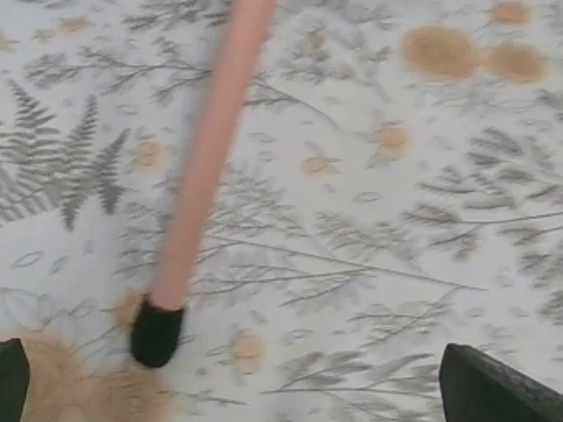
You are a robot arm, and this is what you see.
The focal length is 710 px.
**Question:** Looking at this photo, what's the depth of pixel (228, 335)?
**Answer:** 28.1 centimeters.

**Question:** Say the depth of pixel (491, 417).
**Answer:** 12.1 centimeters.

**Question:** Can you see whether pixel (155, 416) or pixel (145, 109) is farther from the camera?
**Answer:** Pixel (145, 109).

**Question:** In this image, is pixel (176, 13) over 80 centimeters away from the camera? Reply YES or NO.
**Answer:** NO.

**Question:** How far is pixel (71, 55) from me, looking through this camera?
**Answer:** 36.3 centimeters.

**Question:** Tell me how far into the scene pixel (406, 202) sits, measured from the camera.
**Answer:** 32.6 centimeters.

